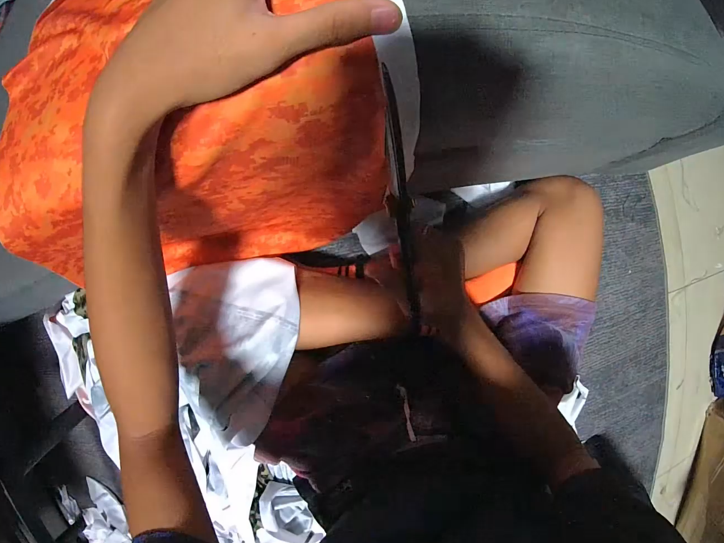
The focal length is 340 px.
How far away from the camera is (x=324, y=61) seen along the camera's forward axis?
130 millimetres

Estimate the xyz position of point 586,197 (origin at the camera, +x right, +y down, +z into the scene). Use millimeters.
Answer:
(304, -105, 386)

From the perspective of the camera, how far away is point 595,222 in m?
0.383

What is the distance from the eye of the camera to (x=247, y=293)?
1.254 feet

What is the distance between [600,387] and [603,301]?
0.168 m

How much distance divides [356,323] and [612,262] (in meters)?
0.476

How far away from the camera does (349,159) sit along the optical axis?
8.40 inches

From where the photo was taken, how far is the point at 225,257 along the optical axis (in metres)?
0.381

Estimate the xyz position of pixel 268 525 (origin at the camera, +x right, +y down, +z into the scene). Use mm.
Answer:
(-166, 417, 437)

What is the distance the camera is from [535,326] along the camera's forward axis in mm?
389

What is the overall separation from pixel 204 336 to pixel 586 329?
48.8 cm

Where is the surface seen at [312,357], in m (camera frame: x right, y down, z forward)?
(-0.064, 0.109, 0.424)

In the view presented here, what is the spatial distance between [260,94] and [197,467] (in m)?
0.560

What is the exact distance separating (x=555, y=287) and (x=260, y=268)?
1.205 feet

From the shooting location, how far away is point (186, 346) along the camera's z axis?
1.160 feet

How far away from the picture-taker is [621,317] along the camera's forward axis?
19.63 inches

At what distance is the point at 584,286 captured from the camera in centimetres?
38.2
